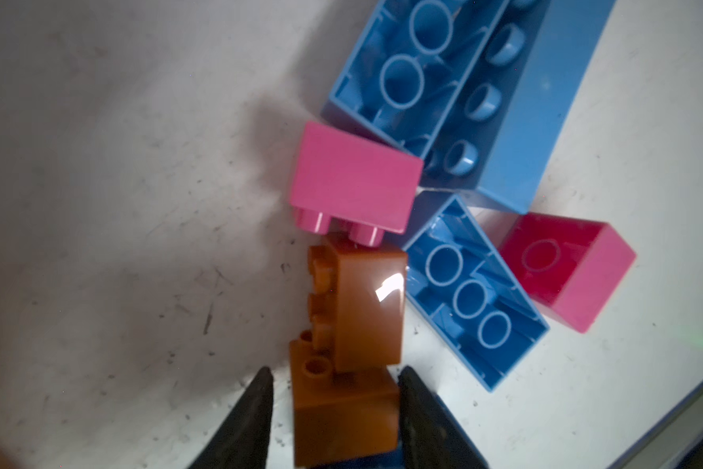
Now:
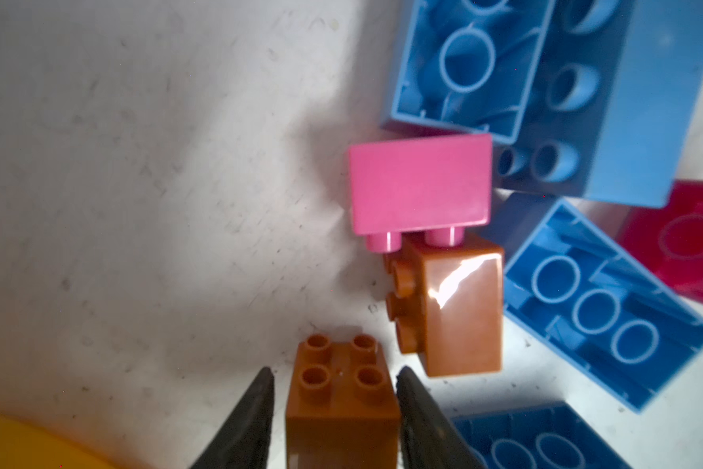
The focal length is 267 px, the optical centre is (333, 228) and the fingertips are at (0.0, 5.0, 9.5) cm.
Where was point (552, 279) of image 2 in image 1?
[441, 265]
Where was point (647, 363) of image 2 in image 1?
[500, 349]
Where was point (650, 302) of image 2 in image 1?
[507, 302]
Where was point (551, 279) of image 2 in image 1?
[440, 265]
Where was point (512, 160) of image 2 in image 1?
[430, 160]
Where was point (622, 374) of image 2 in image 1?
[482, 358]
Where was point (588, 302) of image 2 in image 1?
[465, 291]
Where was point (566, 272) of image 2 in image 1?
[452, 260]
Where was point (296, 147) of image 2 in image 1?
[248, 119]
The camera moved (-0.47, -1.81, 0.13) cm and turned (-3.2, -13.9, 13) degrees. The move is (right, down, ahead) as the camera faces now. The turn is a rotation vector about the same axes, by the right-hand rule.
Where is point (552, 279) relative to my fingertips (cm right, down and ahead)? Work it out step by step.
Same point in image 1: (441, 265)
Lens distortion: small
Corrected for the turn = (441, 265) rotated by (3.2, 13.9, -13) degrees = (530, 217)
Disparity in y = 217 - 279 = -62 px
Pixels from centre = 217 - 228 = -11 px
Depth = (focal length · move down - pixels from centre · move ahead) / disparity = (267 · (-1.81) - (-11) · 0.13) / (-62) = (-483.27 - (-1.43)) / (-62) = -481.84 / (-62) = 7.8 cm
Right of the camera = (x - centre x) · depth / focal length = (552 - 333) · 7.8 / 267 = 6.4 cm
Down from the camera = (y - centre y) · depth / focal length = (279 - 228) · 7.8 / 267 = 1.5 cm
From the fingertips = (right, down, depth) - fingertips = (6.4, 1.5, 7.8) - (0.0, 5.0, 9.5) = (6.4, -3.5, -1.7) cm
Between the fingers? no
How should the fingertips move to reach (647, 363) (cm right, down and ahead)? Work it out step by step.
Same point in image 1: (500, 349)
Lens distortion: small
Corrected for the turn = (500, 349) rotated by (3.2, 13.9, -13) degrees = (632, 300)
Disparity in y = 300 - 363 = -63 px
Pixels from centre = 300 - 228 = 72 px
Depth = (focal length · move down - pixels from centre · move ahead) / disparity = (267 · (-1.81) - 72 · 0.13) / (-63) = (-483.27 - 9.36) / (-63) = -492.63 / (-63) = 7.8 cm
Right of the camera ≈ 9.2 cm
Down from the camera ≈ 3.7 cm
From the fingertips = (right, down, depth) - fingertips = (9.2, 3.7, 7.8) - (0.0, 5.0, 9.5) = (9.2, -1.3, -1.7) cm
Between the fingers? no
